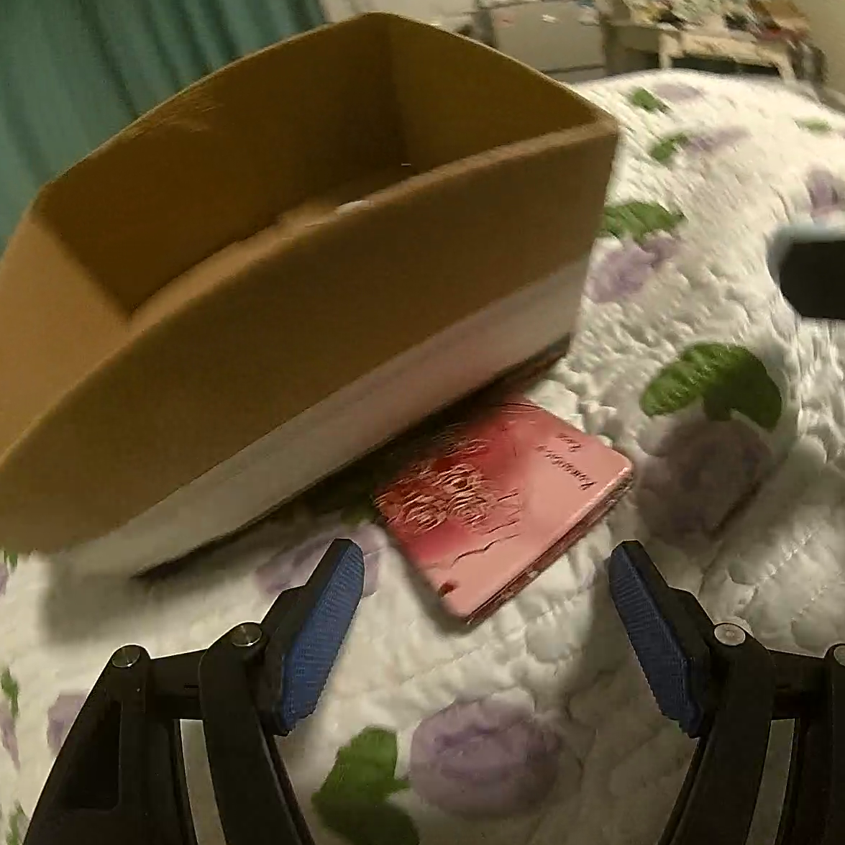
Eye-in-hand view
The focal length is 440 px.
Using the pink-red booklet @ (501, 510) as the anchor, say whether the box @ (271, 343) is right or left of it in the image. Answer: Left
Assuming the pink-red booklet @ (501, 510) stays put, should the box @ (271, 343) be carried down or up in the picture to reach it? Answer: Down
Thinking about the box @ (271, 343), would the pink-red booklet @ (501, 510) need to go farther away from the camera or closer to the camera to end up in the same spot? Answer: Closer
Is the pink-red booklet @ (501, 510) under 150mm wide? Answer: Yes
